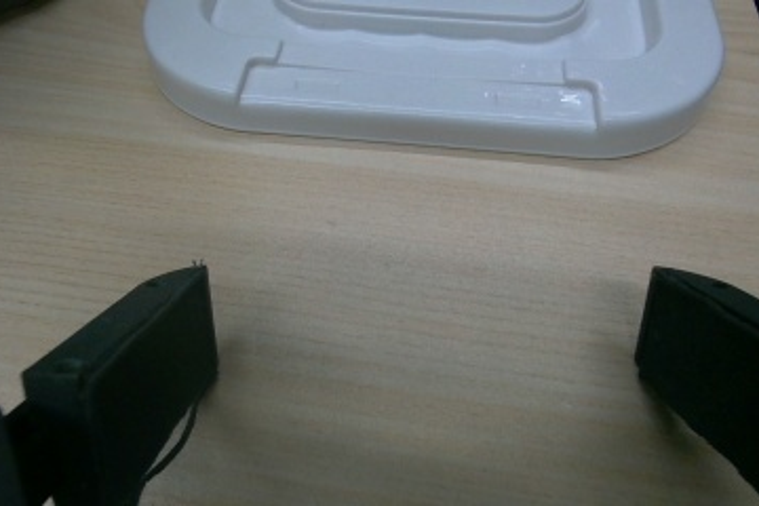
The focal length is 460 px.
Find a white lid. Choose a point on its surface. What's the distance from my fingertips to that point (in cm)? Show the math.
Where the fingertips would meet: at (419, 279), depth ≈ 11.2 cm
White lid: at (572, 79), depth ≈ 12.2 cm
Ahead = object depth − fingertip depth = 12.2 − 11.2 = 1.0 cm
Right of the fingertips ≈ 4.2 cm
Down from the fingertips ≈ -5.3 cm
Straight-line distance = √(ahead² + right² + down²) = √(1.0² + 4.2² + (-5.3)²) = 6.8 cm
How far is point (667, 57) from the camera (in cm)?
12.4
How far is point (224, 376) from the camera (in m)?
0.10
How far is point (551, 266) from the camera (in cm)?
11.0
